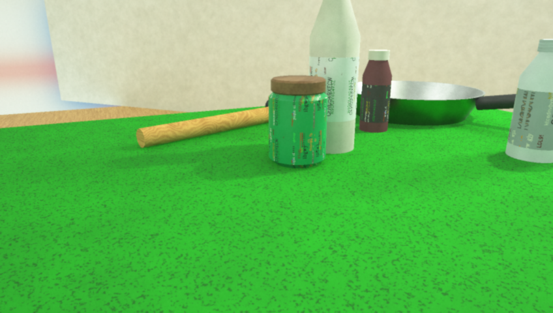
For the hammer at (201, 126) versus the jar at (297, 120), closer to the camera is the jar.
From where the picture was taken, the pan at (437, 108) is about sixty centimetres away.
Ranking the bottle at (375, 92) and the spot at pixel (372, 289) by depth, the farther comes out as the bottle at (375, 92).
